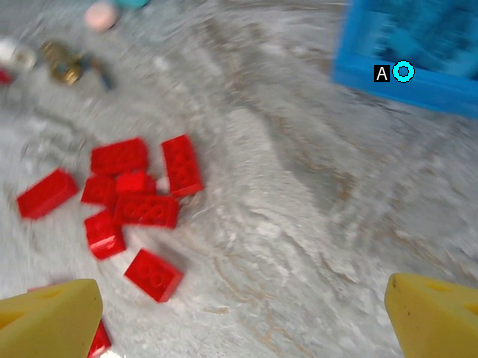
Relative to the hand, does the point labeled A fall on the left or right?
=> Right
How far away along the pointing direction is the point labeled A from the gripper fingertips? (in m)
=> 0.208 m
